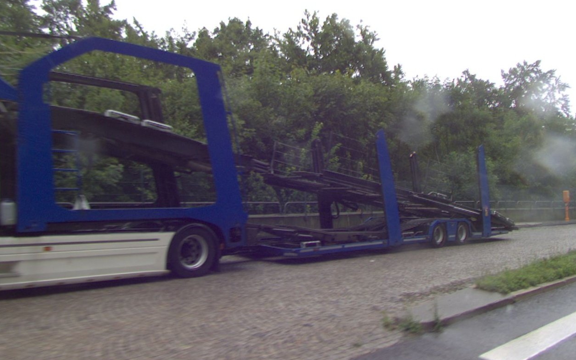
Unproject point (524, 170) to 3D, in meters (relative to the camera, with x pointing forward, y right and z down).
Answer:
(34.77, 17.62, -0.69)

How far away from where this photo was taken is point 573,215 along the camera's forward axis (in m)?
28.3

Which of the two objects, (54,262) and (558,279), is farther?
(558,279)

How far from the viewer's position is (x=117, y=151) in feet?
31.9

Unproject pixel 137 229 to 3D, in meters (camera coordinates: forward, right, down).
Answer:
(8.33, -2.78, 0.87)

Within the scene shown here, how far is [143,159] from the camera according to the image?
10.1 m

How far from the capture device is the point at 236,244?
8860 millimetres

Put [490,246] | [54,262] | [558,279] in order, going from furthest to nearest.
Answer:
1. [490,246]
2. [558,279]
3. [54,262]

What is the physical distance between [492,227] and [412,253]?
5.17m

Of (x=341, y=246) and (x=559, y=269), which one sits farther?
(x=341, y=246)

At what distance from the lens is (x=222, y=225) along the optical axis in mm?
8610

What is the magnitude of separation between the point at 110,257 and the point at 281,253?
155 inches

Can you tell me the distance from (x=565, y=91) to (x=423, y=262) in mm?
49245

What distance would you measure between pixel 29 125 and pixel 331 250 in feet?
21.9

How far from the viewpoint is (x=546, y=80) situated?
48.8m

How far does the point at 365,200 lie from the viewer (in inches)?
589

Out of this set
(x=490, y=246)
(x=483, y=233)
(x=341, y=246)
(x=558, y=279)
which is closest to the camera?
(x=558, y=279)

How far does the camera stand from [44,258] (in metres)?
6.56

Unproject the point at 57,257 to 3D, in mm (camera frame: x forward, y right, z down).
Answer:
(6683, -3428, 1109)

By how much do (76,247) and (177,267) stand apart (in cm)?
180

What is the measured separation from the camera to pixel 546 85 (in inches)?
1958

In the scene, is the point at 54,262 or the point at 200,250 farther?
the point at 200,250

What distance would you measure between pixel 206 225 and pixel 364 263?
3.60m
